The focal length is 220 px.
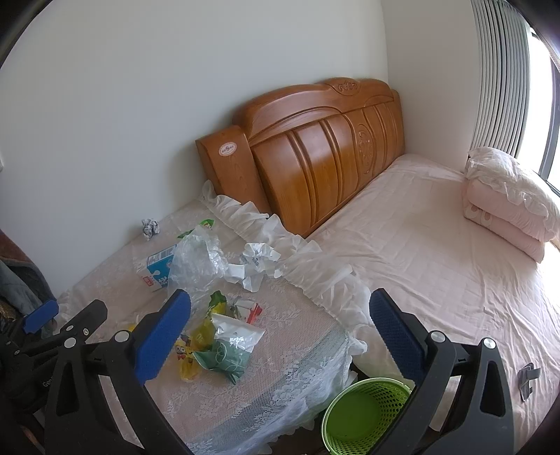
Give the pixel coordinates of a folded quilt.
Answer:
(507,203)

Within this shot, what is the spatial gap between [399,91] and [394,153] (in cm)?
54.1

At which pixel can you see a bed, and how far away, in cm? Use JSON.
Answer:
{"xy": [437, 252], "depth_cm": 73.6}

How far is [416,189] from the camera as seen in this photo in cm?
106.2

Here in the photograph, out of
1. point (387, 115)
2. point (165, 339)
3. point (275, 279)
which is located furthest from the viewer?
point (387, 115)

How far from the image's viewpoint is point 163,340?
7.8 centimetres

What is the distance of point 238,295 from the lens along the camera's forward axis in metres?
0.387

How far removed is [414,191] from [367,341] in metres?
0.899

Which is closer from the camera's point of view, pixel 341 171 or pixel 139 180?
pixel 139 180

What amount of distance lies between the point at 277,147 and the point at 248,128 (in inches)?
4.73

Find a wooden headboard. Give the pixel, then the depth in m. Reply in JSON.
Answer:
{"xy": [315, 154], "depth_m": 0.780}

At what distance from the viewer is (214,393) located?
0.816 ft

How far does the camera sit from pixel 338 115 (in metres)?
0.842

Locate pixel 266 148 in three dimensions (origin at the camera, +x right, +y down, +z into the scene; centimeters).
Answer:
(-4.2, -26.6, 66.6)

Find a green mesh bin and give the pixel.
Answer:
[364, 416]

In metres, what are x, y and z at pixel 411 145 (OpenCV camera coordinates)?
(1.052, -0.679, 1.389)

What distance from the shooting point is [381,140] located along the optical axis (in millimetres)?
1083

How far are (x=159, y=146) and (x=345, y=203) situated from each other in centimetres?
85.6

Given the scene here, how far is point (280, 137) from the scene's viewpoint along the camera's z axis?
69.2cm

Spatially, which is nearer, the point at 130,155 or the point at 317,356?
the point at 317,356

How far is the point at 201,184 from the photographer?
684mm
